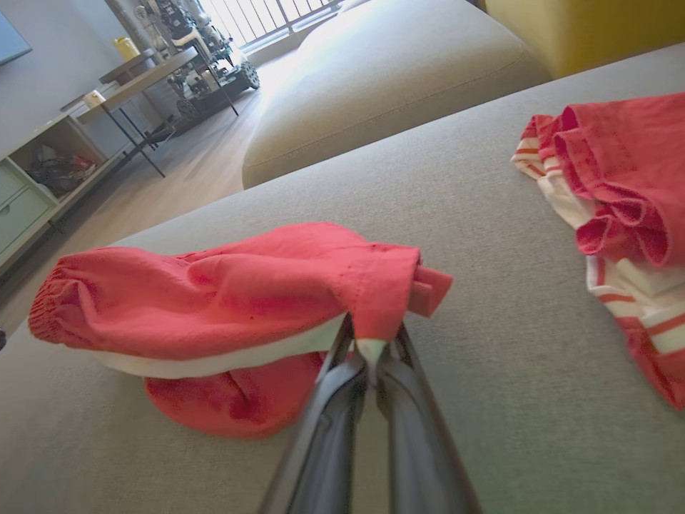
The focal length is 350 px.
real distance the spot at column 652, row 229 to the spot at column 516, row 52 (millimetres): 518
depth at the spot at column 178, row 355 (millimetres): 185
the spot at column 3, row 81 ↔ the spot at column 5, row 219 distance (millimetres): 893
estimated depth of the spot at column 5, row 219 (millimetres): 1804
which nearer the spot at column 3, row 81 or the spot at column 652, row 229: spot at column 652, row 229
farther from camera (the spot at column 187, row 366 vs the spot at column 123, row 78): spot at column 123, row 78
